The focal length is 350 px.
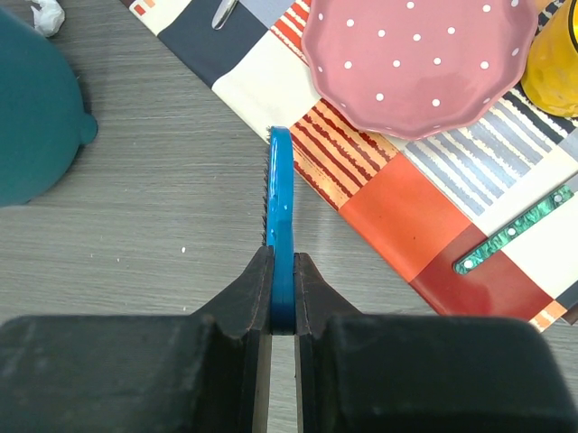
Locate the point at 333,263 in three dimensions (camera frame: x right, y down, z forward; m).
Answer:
(0.042, 0.046, 0.342)

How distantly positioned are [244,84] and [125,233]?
0.207 m

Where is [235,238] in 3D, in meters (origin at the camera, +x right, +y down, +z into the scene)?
(-0.056, 0.023, 0.363)

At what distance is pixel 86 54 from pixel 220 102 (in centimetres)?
18.1

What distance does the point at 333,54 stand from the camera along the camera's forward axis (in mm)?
336

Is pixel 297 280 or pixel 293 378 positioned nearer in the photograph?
pixel 297 280

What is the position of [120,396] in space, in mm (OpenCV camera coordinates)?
(-15, 15, 30)

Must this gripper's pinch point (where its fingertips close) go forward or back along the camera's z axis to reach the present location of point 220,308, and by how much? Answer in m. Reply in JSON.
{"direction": "back", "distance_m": 0.064}

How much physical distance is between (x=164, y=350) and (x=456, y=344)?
0.027 m

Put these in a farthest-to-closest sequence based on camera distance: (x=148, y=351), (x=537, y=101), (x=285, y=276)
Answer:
(x=537, y=101) → (x=285, y=276) → (x=148, y=351)

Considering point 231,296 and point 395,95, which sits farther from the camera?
point 395,95

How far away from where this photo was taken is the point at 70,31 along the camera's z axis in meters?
0.410

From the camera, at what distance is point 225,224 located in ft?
1.198

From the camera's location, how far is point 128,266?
0.387m

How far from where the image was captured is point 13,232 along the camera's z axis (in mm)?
419

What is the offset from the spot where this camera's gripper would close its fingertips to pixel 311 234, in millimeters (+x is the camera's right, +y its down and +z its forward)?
(23, 1, 198)

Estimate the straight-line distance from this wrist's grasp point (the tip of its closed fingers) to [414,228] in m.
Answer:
0.210

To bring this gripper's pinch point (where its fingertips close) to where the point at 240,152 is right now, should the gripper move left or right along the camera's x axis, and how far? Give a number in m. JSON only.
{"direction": "left", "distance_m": 0.048}

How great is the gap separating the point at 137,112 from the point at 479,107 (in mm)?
344

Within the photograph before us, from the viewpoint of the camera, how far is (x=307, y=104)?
13.73 inches

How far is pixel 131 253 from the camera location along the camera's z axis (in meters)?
0.386

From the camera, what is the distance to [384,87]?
32.6 cm

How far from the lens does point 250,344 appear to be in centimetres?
6.6

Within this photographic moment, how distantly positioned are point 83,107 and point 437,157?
0.376m

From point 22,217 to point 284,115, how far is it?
0.336 meters

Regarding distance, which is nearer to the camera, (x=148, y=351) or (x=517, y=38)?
(x=148, y=351)

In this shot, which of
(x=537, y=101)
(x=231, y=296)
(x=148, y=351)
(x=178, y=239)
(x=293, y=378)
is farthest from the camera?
(x=178, y=239)
